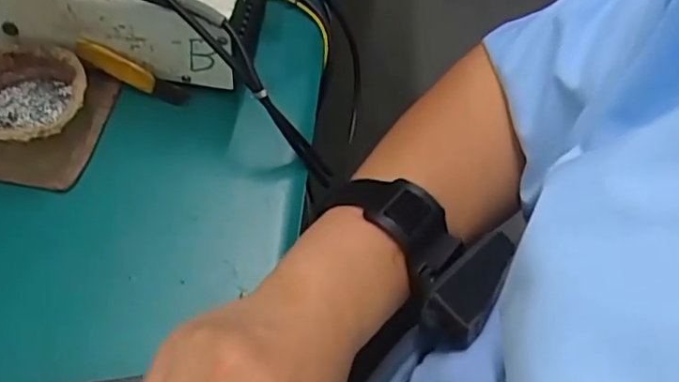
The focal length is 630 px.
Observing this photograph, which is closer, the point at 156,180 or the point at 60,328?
the point at 60,328

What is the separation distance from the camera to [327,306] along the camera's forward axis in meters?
0.302

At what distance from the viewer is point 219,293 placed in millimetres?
358

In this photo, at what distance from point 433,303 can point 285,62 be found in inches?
8.30

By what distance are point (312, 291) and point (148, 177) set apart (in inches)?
6.05

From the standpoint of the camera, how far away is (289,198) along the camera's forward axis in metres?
0.403

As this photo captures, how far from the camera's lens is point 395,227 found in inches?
13.26

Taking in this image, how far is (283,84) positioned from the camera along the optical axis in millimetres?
436

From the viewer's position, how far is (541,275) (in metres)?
0.223

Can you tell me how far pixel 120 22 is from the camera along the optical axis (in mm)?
396

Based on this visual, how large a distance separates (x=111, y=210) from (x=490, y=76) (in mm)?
242

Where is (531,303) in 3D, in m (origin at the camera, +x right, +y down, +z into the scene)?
(0.066, 0.039, 0.226)

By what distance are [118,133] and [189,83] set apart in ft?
0.199

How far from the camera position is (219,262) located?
1.215ft

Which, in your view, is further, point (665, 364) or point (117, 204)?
point (117, 204)

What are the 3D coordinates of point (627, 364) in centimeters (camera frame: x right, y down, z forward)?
(8.2, 4.9, 18.9)

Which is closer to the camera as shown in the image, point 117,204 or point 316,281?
point 316,281

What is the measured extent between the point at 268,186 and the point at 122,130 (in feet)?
0.350

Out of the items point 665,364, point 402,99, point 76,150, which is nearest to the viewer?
point 665,364

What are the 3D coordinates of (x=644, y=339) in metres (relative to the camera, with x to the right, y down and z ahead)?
(0.087, 0.042, 0.189)

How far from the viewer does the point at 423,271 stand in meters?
0.341

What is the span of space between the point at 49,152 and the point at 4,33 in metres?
0.098

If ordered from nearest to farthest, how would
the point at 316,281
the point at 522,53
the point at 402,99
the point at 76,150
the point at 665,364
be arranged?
the point at 665,364 < the point at 316,281 < the point at 522,53 < the point at 76,150 < the point at 402,99
